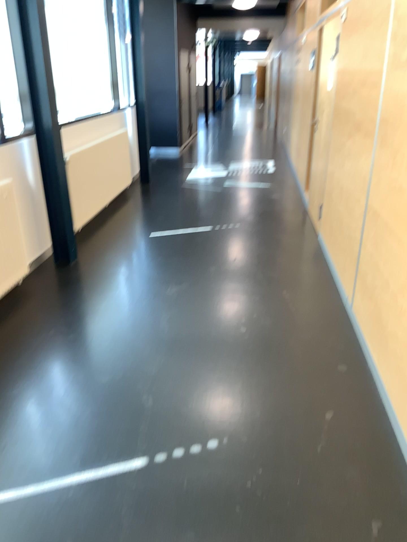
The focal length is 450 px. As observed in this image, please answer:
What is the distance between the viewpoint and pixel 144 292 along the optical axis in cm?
348

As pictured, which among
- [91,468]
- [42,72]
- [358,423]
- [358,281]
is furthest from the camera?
[42,72]

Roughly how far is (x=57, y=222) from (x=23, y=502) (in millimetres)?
2637

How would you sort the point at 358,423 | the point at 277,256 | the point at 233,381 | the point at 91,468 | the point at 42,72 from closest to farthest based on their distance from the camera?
the point at 91,468 < the point at 358,423 < the point at 233,381 < the point at 42,72 < the point at 277,256

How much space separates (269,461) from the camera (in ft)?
6.41

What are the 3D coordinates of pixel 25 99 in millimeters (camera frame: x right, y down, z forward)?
(-1375, -1286, 3508)

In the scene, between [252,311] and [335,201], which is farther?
[335,201]

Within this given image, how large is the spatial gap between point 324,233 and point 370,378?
1.96m

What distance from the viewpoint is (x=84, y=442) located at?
6.76 feet

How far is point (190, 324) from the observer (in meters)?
3.04

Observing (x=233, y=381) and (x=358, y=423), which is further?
(x=233, y=381)

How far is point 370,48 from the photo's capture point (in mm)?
2758

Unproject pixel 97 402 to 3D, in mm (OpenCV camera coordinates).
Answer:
(-538, 704, 2316)

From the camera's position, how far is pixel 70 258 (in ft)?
13.3

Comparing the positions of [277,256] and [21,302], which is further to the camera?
[277,256]

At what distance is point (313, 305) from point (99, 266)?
1855mm

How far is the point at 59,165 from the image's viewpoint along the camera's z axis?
390 cm

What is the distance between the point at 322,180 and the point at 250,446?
2983 millimetres

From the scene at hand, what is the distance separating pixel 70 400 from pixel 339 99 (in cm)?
305

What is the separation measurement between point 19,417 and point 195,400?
87 centimetres

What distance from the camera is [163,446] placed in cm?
204

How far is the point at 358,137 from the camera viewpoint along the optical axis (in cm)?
295

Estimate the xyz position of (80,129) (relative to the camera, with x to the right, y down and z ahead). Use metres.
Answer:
(-1.30, -1.45, 4.82)
